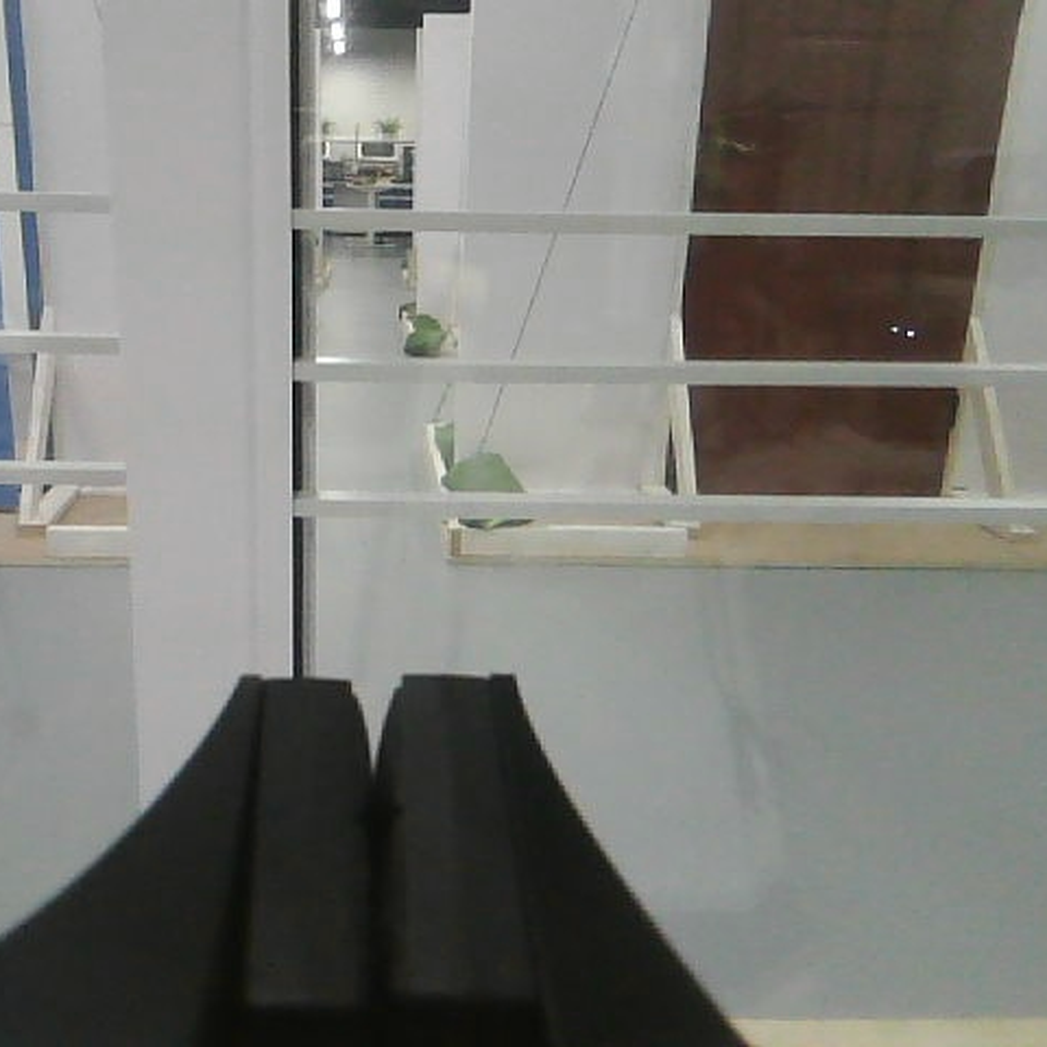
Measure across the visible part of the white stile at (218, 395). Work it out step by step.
Real span: about 7.3 cm
Edges: (127, 401), (288, 392)
Span in pixels = sqrt((288 - 127)^2 + (401 - 392)^2) = 161 px
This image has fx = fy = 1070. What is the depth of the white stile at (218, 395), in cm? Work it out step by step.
Depth = focal length * real span / span in pixels = 1070 * 7.3 / 161 = 48.5 cm
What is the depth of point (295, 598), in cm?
52.0
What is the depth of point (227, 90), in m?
0.446
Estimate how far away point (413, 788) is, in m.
0.090
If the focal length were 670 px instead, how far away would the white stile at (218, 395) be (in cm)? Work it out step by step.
Depth = focal length * real span / span in pixels = 670 * 7.3 / 161 = 30.4 cm
